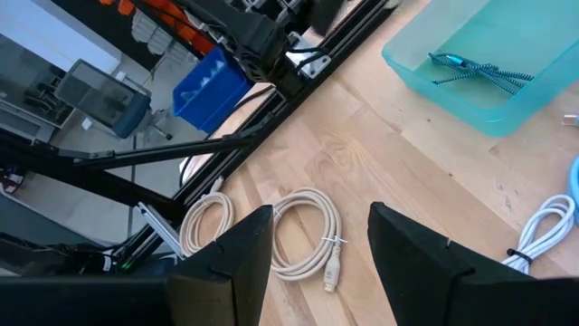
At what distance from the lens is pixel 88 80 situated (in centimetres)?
301.3

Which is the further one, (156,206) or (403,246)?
(156,206)

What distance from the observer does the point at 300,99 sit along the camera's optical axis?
0.565 m

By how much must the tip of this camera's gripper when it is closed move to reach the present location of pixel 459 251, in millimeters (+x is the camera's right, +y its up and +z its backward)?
(29, -2, 41)

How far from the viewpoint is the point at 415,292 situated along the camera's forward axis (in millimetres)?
72

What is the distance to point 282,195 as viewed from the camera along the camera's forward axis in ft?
1.616

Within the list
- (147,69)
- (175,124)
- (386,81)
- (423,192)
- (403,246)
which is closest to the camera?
(403,246)

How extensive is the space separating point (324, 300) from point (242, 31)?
1.333 feet

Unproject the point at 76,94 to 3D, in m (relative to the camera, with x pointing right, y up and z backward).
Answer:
(-2.208, 0.724, -2.965)

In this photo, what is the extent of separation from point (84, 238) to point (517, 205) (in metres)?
1.096

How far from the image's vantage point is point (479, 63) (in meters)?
0.374

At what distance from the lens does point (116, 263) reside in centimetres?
69.2

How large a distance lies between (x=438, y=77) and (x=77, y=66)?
3640 mm

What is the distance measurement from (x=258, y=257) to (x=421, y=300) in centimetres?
4.2

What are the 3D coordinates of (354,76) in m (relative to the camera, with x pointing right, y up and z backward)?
(0.111, 0.156, -0.512)

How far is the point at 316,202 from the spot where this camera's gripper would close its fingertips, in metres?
0.310

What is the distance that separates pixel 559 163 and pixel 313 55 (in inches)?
16.26

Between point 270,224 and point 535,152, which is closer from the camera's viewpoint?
point 270,224

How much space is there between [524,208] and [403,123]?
0.176 meters

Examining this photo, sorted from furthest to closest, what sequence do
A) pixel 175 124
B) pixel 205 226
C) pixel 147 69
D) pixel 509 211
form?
pixel 147 69 → pixel 175 124 → pixel 205 226 → pixel 509 211

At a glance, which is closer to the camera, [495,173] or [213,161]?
[495,173]

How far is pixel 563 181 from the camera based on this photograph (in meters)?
0.270

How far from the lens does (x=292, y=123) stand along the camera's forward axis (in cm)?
56.2

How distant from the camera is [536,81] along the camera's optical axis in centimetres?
26.9

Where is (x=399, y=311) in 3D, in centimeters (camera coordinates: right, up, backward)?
(3.1, -4.1, -8.2)

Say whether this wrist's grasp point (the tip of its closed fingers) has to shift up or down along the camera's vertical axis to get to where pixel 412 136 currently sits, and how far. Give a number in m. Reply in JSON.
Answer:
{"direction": "up", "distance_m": 0.057}

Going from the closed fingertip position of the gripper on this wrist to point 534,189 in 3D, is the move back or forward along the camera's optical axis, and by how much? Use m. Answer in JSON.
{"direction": "forward", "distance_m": 0.172}
